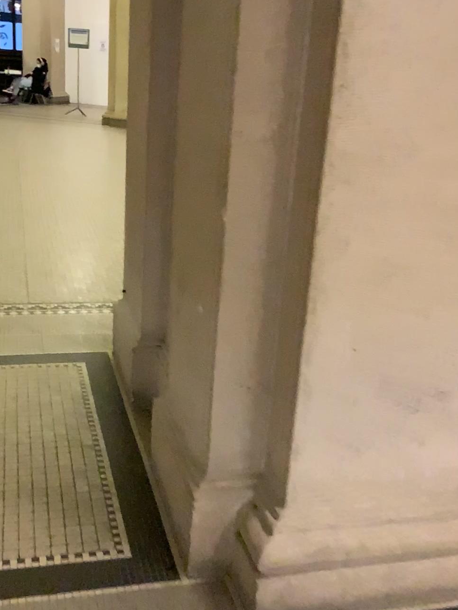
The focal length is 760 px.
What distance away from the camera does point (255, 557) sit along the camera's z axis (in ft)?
6.46

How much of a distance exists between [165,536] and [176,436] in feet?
0.98

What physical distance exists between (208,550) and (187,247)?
857 millimetres

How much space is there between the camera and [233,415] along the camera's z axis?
2.02 meters

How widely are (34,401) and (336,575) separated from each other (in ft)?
5.15

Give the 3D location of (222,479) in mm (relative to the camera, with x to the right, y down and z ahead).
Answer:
(-16, 476, 2063)

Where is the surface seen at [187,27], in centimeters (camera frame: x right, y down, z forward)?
(-12, -78, 214)

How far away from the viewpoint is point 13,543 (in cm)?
217

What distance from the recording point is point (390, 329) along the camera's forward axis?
1.87 m

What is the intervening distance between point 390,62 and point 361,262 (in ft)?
1.47

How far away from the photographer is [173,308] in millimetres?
2356

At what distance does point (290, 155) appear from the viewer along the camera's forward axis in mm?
1845

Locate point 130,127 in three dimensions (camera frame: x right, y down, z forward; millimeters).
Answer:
(-408, -737, 3134)

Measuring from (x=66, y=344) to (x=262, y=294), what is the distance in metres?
1.96

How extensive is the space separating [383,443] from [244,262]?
0.60 meters

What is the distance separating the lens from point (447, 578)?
208 cm

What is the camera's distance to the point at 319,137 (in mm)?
1705

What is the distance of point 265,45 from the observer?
1745 millimetres
